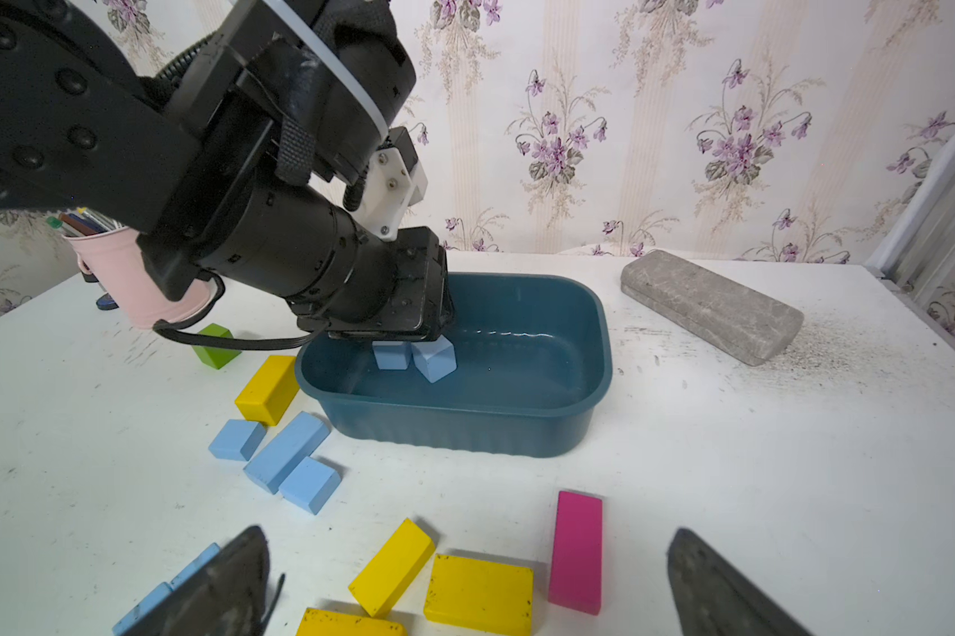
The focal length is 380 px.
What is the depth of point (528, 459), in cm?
29.8
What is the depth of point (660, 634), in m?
0.21
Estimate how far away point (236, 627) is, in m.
0.08
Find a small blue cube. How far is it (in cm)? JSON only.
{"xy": [435, 356], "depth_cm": 35.4}
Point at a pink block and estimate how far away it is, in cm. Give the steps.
Pixel: (577, 534)
Endpoints: (553, 550), (601, 555)
Apparent span = sqrt((601 - 553)^2 + (555 - 550)^2) = 48 px
Real span: about 2.8 cm
Distance = focal length * real span / apparent span = 380 * 2.8 / 48 = 22.2 cm
